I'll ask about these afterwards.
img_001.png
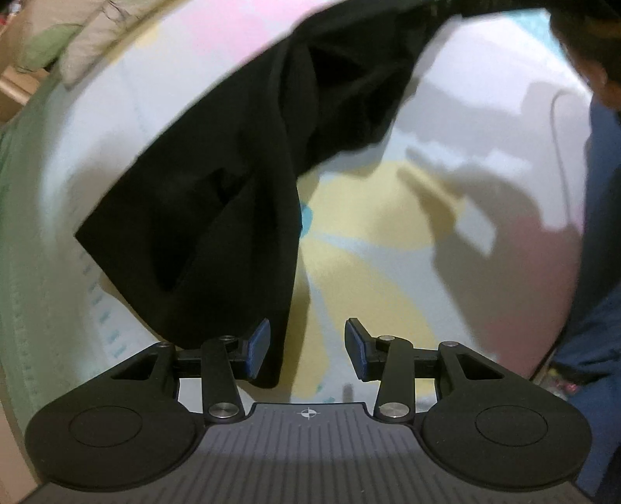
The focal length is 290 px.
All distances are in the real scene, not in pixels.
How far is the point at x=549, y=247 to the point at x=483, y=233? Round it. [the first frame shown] 3 inches
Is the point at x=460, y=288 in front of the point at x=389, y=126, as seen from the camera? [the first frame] Yes
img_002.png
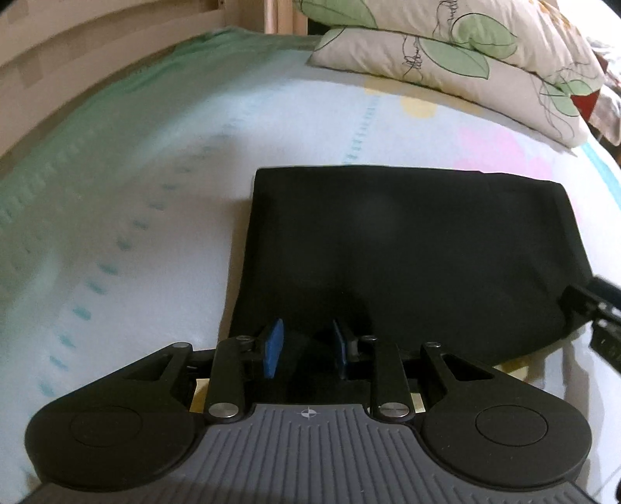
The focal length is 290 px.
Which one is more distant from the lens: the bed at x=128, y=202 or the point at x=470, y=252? The bed at x=128, y=202
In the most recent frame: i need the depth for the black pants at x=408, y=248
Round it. 7 inches
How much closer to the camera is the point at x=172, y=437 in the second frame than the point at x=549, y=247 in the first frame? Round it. 5 inches
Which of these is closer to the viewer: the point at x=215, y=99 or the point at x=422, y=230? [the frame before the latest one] The point at x=422, y=230
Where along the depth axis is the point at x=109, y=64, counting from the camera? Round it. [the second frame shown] 15 inches
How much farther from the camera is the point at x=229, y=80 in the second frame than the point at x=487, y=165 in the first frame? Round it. 9 inches
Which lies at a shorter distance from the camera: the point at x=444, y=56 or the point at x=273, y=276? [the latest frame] The point at x=273, y=276
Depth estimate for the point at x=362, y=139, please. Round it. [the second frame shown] 12 inches
